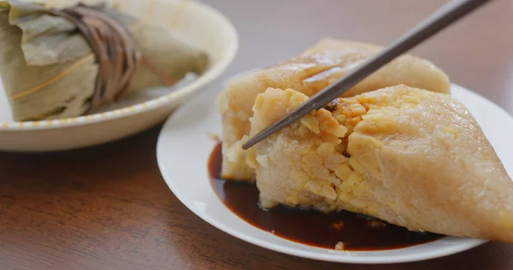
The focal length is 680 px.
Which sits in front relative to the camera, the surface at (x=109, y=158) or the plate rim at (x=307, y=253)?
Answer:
The plate rim at (x=307, y=253)
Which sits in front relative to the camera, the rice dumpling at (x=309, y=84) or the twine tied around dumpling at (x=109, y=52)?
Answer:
The rice dumpling
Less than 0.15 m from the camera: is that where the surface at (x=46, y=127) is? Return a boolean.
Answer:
False
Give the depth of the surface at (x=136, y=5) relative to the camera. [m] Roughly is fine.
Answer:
About 0.42 m
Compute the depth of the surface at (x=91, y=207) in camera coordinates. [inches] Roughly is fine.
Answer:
About 11 in
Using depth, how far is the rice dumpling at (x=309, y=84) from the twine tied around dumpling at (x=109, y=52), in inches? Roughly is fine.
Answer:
About 5 in
